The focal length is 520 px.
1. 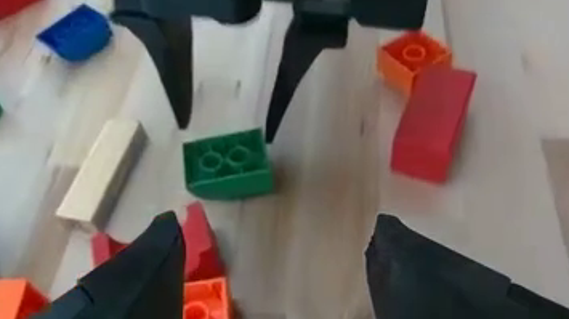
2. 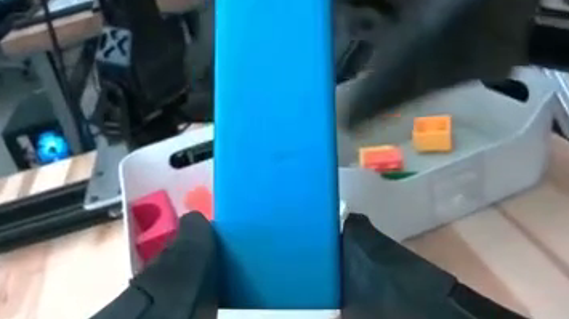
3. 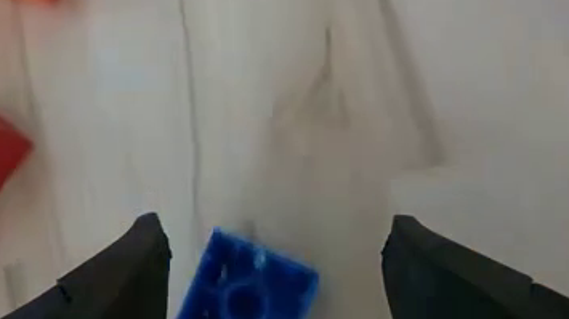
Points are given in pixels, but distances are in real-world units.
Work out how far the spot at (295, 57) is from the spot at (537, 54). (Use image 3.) roughly 78 mm
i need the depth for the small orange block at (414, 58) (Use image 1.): roughly 324 mm
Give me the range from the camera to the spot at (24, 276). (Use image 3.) roughly 168 mm
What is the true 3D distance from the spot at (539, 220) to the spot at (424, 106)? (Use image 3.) roughly 49 mm
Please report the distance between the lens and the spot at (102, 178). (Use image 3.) roughly 174 mm
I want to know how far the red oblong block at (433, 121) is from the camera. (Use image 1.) roughly 283 mm
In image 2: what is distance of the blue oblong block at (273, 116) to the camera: roughly 106 mm
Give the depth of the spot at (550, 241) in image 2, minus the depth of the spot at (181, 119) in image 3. 201 mm
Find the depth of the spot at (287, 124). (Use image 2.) roughly 105 mm
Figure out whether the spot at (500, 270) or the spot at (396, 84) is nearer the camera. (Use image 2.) the spot at (396, 84)
